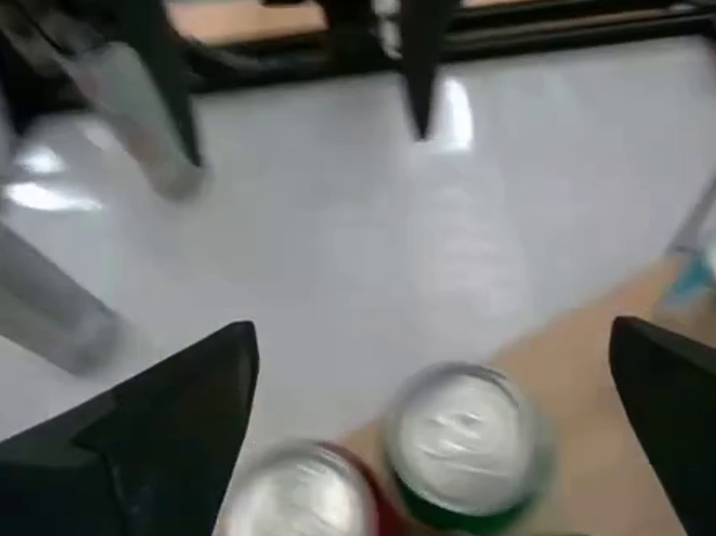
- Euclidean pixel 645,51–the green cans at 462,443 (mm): 501
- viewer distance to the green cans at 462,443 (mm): 195
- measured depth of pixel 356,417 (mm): 372
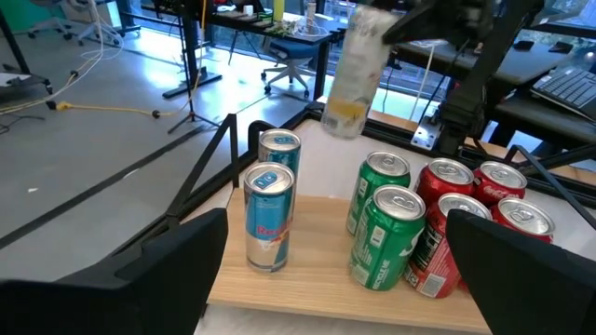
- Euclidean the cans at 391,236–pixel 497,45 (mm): 489
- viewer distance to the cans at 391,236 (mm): 304
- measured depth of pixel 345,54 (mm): 351
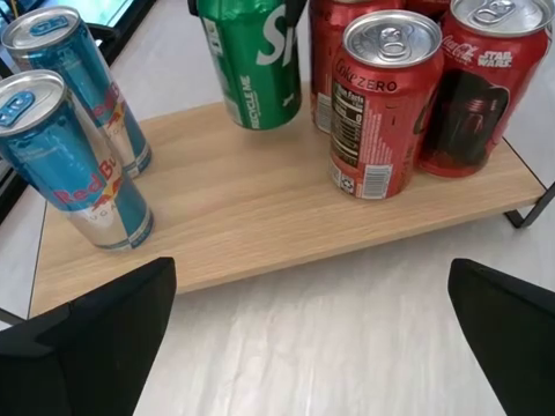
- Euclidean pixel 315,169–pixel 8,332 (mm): 271
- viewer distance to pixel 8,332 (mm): 63
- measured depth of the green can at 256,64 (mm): 251
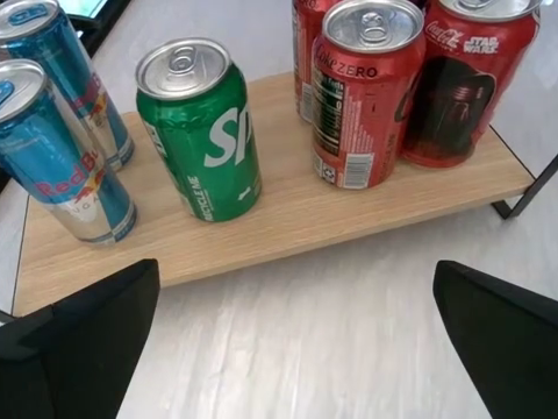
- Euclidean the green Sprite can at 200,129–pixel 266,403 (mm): 190
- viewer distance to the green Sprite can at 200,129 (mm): 201
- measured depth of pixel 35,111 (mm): 185
